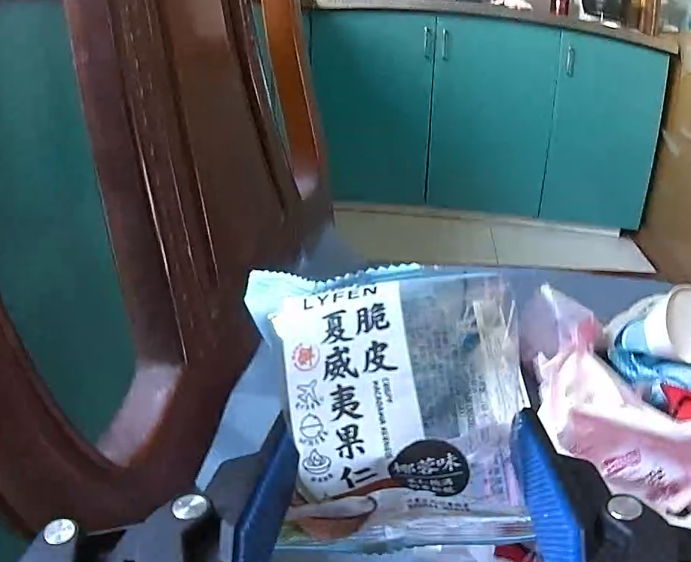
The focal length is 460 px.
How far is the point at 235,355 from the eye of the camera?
24.9 cm

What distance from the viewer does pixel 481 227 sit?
1.597 metres

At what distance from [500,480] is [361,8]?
1.555 m

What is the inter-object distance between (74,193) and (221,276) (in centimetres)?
12.7

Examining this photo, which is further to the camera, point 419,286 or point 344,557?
point 344,557

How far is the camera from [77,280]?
0.261 meters

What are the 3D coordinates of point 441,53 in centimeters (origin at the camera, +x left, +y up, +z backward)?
(-29.3, 74.8, -136.9)

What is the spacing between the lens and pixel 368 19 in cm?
135.5

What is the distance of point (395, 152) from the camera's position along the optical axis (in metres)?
1.568

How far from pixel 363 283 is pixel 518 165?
156.5 cm

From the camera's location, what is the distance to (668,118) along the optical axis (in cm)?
128.2

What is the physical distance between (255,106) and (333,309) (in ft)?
0.774

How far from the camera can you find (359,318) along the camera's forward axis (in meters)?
0.108

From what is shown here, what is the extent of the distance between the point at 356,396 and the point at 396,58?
151.8cm

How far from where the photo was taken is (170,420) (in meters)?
0.183

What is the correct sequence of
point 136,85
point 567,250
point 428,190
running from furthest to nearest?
point 428,190 → point 567,250 → point 136,85

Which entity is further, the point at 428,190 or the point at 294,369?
the point at 428,190

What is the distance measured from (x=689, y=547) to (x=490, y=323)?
7.1 centimetres

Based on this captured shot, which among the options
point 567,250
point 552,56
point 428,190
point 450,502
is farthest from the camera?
point 428,190

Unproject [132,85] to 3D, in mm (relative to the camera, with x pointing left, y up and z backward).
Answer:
(94, 84, -172)

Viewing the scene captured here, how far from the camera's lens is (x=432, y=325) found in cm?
10.7

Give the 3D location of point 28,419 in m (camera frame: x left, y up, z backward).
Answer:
(0.096, -0.039, -0.109)

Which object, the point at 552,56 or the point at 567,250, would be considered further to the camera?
the point at 567,250
